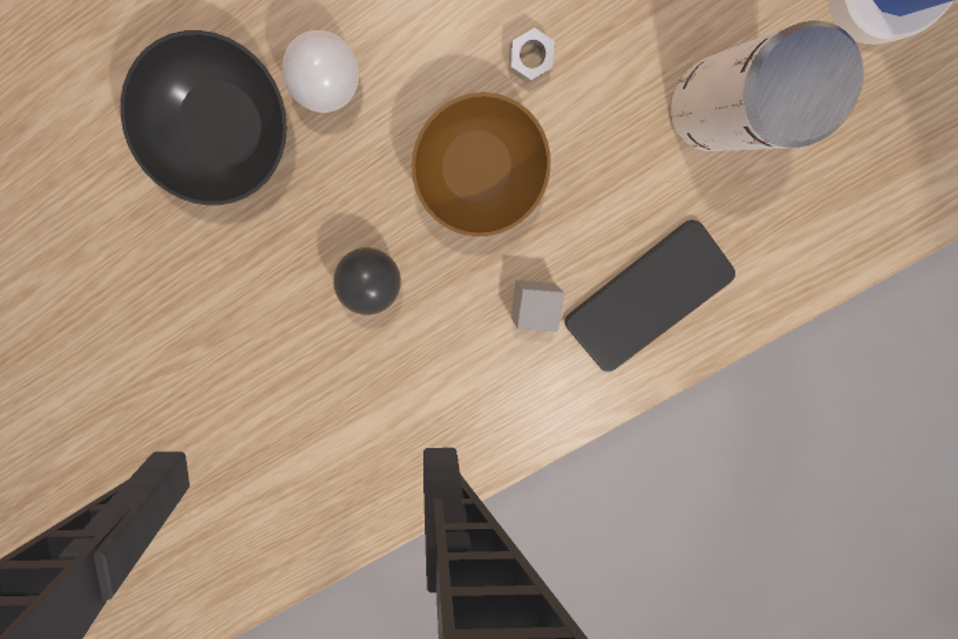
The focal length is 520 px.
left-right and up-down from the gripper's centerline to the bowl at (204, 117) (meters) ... left by 0.140, up by 0.120
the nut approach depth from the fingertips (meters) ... 0.314
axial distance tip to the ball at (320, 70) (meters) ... 0.274
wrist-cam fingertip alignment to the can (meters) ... right by 0.252, up by 0.126
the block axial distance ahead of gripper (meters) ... 0.292
